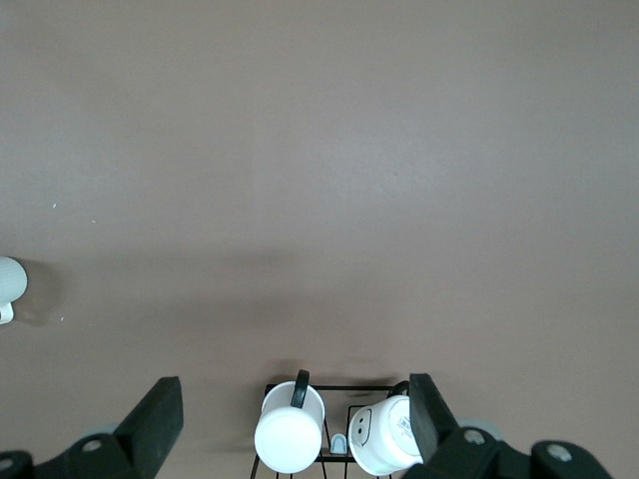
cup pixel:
7,283
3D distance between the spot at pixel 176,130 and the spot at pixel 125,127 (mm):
79
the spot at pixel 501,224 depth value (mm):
610
